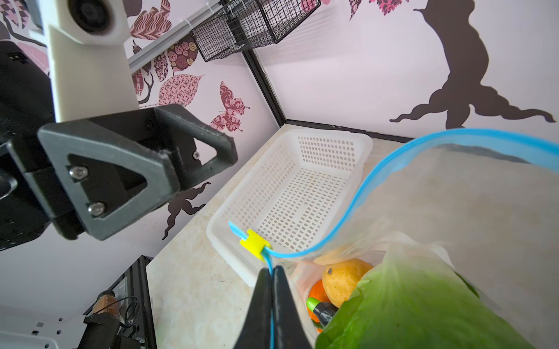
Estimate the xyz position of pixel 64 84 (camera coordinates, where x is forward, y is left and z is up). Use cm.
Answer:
(11.1, 11.8, 4.3)

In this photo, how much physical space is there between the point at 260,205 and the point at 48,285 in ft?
2.163

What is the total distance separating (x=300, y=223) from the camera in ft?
1.525

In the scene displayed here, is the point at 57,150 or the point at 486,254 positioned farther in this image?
the point at 486,254

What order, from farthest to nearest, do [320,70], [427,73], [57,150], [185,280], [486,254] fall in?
[320,70] → [185,280] → [427,73] → [486,254] → [57,150]

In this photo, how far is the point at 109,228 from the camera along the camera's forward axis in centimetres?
11.3

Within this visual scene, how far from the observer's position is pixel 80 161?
0.351ft

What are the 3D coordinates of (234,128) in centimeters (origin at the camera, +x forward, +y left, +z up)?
(78.5, 14.6, 13.7)

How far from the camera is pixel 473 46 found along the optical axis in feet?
1.101

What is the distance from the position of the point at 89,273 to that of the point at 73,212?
73.1 cm

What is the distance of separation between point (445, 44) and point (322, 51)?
0.887 ft

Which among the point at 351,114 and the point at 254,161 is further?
the point at 254,161

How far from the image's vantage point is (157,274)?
58.6 cm

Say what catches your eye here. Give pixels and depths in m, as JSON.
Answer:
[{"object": "bag", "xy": [469, 211], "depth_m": 0.331}]

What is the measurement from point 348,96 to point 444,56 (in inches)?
8.99

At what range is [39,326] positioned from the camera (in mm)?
304

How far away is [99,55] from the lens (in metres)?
0.124

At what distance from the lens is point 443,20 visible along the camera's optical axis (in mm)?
340
